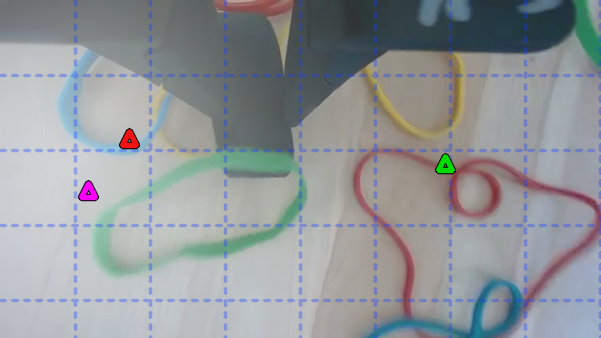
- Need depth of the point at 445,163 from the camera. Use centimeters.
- ~12.0 cm
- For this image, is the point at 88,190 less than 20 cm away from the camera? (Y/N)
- Y
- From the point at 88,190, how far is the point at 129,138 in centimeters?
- ~2.2 cm
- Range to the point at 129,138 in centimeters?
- ~10.3 cm
